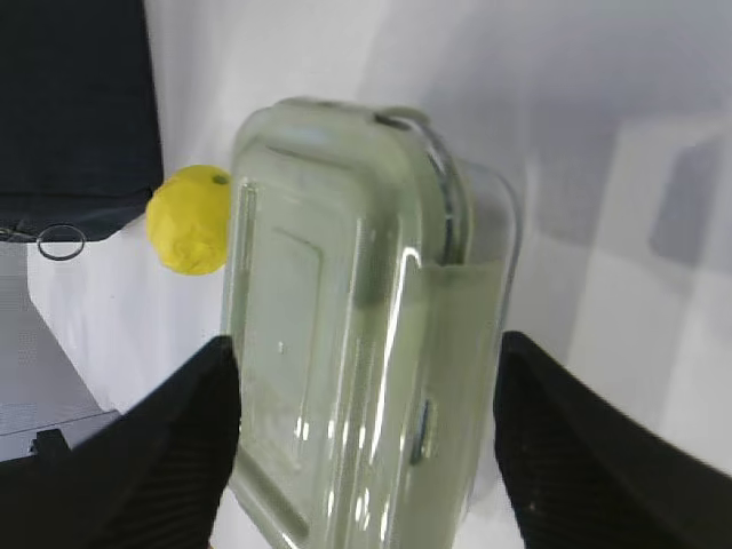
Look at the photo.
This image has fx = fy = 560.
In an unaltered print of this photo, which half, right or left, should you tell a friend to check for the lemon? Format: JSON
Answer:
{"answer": "left"}
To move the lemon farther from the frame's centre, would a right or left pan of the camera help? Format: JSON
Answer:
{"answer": "right"}
